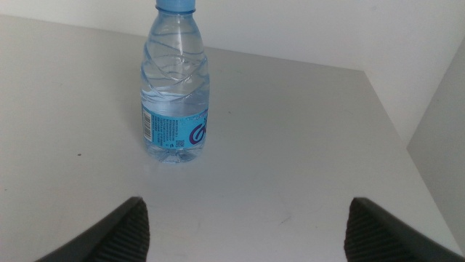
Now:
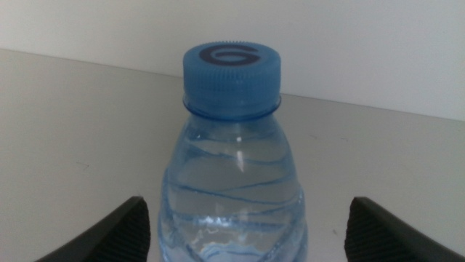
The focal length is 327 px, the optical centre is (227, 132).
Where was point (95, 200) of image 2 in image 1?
[75, 104]
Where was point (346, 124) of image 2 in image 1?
[241, 66]
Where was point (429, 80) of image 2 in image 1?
[292, 38]
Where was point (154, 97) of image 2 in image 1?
[99, 46]
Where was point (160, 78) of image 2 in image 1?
[101, 33]
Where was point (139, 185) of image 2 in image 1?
[104, 97]
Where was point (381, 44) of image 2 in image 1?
[262, 12]
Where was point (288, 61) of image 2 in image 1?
[202, 22]
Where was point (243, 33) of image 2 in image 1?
out of view
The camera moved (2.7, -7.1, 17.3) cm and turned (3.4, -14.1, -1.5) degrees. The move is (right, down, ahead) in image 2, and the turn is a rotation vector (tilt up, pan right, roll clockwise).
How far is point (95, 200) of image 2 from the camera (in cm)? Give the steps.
In image 1: (75, 104)
Lens distortion: small
Corrected for the turn = (75, 104) rotated by (-3.4, 14.1, 1.5) degrees = (165, 122)
Parallax in y = 122 - 200 = -78 px
Pixels from centre = 122 - 132 = -10 px
Depth = (focal length · move down - pixels from centre · move ahead) / parallax = (327 · (-7.1) - (-10) · 17.3) / (-78) = (-2321.7 - (-173)) / (-78) = -2148.7 / (-78) = 27.5 cm
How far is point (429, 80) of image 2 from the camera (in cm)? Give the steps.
In image 1: (292, 38)
Lens distortion: small
Corrected for the turn = (292, 38) rotated by (-3.4, 14.1, 1.5) degrees = (383, 55)
Parallax in x = 383 - 429 = -46 px
Pixels from centre = 383 - 227 = 156 px
Depth = (focal length · move right - pixels from centre · move ahead) / parallax = (327 · 2.7 - 156 · 17.3) / (-46) = (882.9 - 2698.8) / (-46) = -1815.9 / (-46) = 39.5 cm
